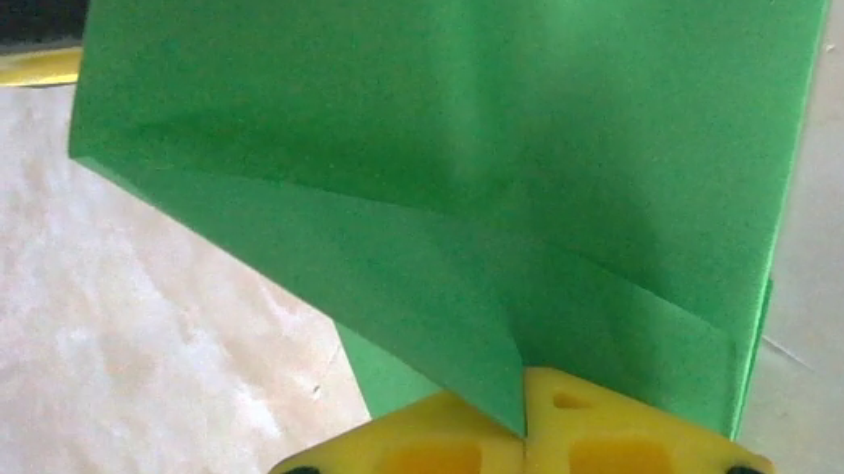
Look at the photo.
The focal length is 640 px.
Q1. Give me the in-plane correction for aiming the gripper at the sheet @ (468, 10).
1. left by 1 cm, up by 5 cm
2. left by 1 cm, down by 5 cm
A1. 1. left by 1 cm, up by 5 cm

Q2. How far forward along the gripper's pointing direction does the sheet sit relative to the gripper's fingertips? Round it.
A2. 2 cm

